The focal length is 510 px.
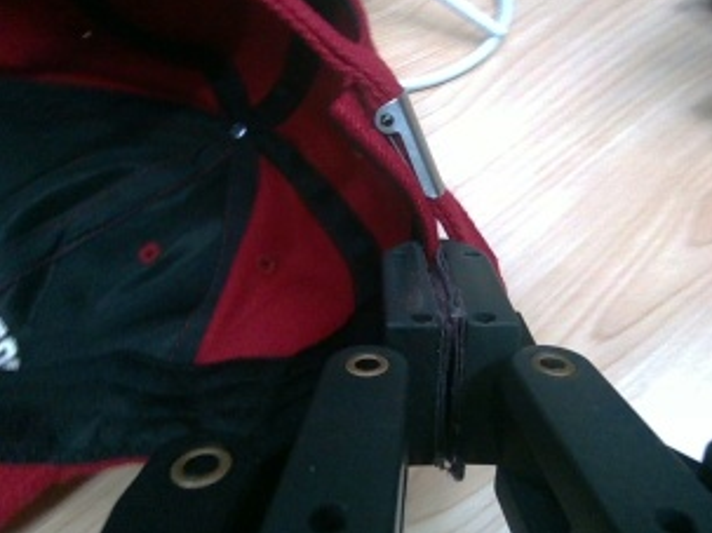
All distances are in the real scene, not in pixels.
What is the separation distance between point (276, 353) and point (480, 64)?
0.171m

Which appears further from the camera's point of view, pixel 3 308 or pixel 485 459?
pixel 3 308

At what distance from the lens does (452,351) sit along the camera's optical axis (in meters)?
0.084

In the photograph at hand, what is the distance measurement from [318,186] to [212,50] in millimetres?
74

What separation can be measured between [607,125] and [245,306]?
0.574 feet

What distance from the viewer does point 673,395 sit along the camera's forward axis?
163mm

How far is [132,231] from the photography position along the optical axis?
0.649 ft

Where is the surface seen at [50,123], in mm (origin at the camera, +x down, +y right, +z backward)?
(-60, -127, -219)

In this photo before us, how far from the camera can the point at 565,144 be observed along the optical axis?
219 millimetres

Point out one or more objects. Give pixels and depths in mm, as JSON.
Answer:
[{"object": "metal strap buckle", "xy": [410, 144], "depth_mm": 119}]

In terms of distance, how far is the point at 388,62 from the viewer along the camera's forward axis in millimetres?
251

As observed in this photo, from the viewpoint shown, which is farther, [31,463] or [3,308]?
[3,308]

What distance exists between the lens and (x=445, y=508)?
0.501 feet

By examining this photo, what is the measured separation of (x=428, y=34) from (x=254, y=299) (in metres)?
0.168

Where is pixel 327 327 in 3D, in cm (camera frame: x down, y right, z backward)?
(2.1, -1.0, -18.1)

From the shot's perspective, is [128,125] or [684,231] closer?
[684,231]

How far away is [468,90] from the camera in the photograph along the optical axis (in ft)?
0.781

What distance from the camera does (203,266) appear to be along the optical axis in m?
0.191
